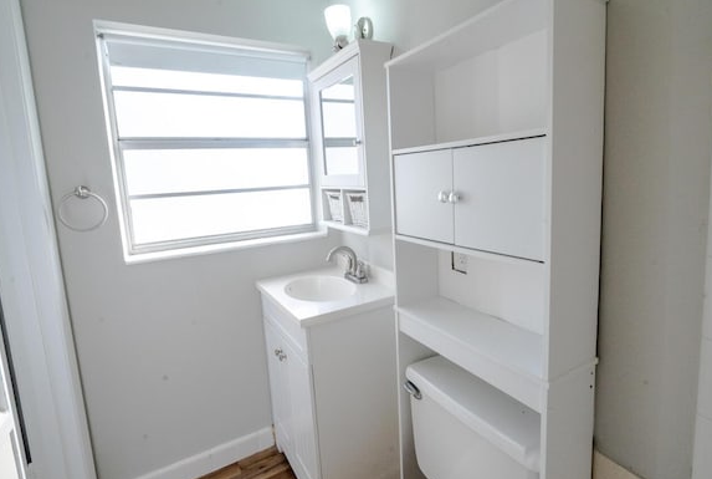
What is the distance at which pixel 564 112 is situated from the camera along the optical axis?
81cm

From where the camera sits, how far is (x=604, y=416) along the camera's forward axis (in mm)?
977

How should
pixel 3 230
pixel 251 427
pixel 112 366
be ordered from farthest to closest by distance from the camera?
1. pixel 251 427
2. pixel 112 366
3. pixel 3 230

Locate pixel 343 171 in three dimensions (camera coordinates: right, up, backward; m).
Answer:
(-0.06, 0.33, -1.84)

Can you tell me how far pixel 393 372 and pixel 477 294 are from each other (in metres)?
0.61

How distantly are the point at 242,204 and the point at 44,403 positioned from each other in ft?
4.01

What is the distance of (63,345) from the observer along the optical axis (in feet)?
4.87

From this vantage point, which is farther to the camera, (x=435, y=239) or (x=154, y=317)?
(x=154, y=317)

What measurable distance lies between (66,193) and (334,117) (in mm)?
1209

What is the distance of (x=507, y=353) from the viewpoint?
3.34ft

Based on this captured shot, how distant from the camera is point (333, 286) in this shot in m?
2.07

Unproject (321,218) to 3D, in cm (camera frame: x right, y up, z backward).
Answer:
(-21, 13, -228)

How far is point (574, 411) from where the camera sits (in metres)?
0.93

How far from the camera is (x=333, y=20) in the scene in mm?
1775

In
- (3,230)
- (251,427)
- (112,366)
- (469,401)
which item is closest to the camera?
(469,401)

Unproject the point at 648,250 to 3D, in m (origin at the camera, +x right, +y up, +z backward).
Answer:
(0.66, -0.03, -0.85)

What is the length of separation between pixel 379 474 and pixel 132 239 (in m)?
1.61

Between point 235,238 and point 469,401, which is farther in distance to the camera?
point 235,238

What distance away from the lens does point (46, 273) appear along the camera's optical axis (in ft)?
4.72

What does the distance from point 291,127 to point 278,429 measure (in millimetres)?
1682

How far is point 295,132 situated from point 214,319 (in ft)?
3.71

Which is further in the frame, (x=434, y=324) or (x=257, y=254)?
(x=257, y=254)

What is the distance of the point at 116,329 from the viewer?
1.76m
